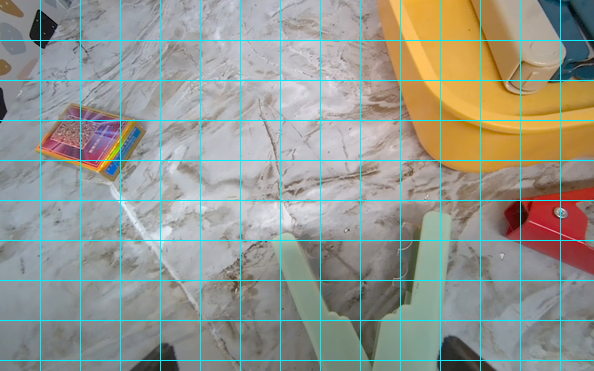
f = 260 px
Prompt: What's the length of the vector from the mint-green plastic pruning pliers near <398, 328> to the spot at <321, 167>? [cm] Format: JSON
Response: {"answer_cm": 12.7}

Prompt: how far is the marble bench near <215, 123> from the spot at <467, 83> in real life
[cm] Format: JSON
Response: {"answer_cm": 23.2}

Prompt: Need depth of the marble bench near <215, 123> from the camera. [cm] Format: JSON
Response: {"answer_cm": 26.7}

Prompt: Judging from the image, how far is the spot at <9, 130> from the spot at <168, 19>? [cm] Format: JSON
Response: {"answer_cm": 22.4}

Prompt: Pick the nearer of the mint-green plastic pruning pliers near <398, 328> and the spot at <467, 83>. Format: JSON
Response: {"answer": "mint-green plastic pruning pliers near <398, 328>"}

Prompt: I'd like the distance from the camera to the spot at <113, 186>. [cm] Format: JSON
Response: {"answer_cm": 25.5}

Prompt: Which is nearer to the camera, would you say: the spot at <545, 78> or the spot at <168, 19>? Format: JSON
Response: {"answer": "spot at <545, 78>"}

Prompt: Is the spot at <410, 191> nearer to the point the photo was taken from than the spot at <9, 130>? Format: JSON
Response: {"answer": true}

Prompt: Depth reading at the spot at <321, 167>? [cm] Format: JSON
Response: {"answer_cm": 22.4}

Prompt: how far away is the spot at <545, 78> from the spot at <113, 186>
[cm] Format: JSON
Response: {"answer_cm": 37.4}

